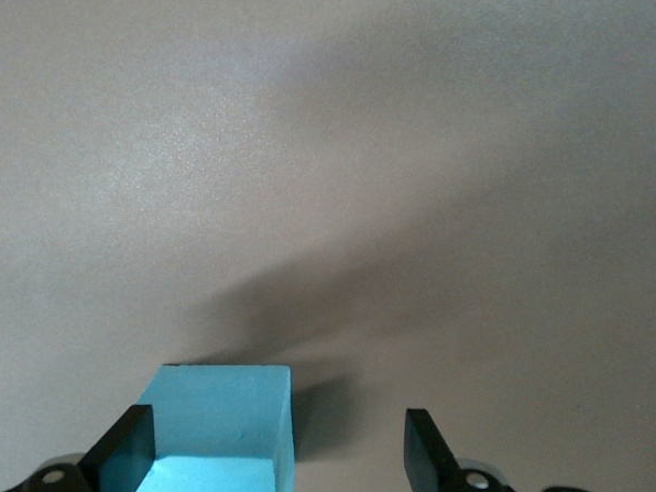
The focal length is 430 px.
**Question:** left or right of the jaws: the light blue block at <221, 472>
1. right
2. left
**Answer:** 2

